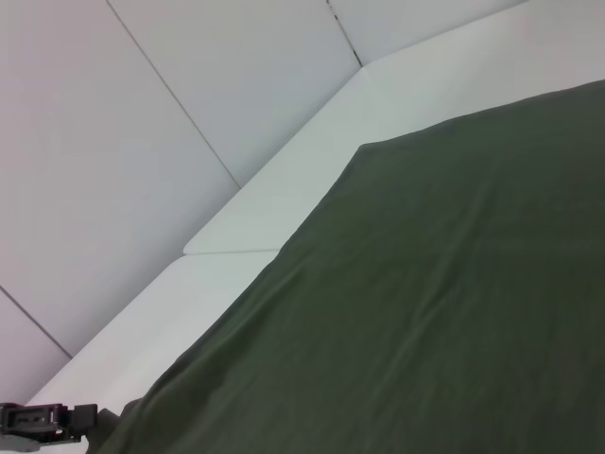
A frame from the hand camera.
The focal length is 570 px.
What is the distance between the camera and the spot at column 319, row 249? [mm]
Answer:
That's 632 millimetres.
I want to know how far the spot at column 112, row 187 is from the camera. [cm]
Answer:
87.9 centimetres from the camera.
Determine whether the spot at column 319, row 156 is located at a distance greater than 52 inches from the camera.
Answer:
No.
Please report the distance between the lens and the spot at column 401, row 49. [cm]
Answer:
Somewhere near 110.8 centimetres.
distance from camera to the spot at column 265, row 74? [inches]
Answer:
Around 40.9 inches.
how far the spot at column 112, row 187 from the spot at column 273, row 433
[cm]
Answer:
Best guess: 56.8 centimetres.
